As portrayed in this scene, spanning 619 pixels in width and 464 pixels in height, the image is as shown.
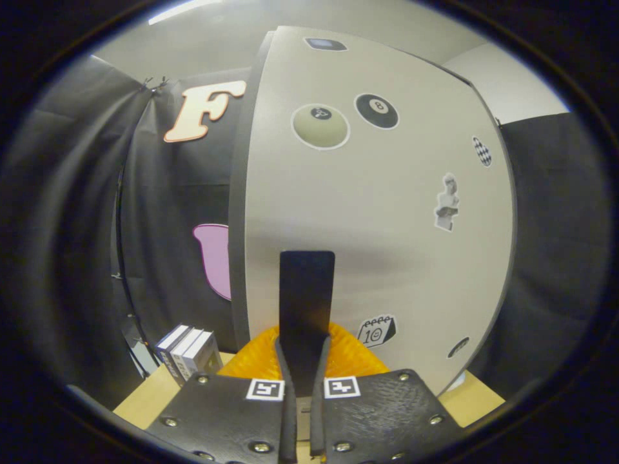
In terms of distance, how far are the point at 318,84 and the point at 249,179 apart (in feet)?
0.38

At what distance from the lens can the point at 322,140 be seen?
0.14m

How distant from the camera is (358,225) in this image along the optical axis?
0.15 metres

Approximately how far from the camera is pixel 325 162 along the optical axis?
0.462 feet

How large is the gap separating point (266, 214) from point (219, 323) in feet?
1.80

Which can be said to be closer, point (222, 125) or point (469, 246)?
point (469, 246)

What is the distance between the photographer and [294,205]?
0.14 m

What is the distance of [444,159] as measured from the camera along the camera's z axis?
169 mm

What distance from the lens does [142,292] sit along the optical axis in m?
0.51

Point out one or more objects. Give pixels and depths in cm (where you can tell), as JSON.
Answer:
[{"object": "counter", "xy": [146, 396]}, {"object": "closed cabinet door", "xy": [378, 219], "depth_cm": 15.2}]

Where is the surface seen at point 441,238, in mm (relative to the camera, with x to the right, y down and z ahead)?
(123, 6, 170)

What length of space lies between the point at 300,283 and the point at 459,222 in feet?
0.57

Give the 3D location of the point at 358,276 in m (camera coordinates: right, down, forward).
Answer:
(0.036, 0.038, 0.149)

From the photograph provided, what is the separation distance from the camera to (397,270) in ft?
0.52

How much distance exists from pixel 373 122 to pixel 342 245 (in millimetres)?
120

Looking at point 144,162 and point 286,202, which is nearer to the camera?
point 286,202

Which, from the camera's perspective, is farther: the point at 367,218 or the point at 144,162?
the point at 144,162

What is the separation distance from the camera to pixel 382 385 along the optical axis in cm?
5.7
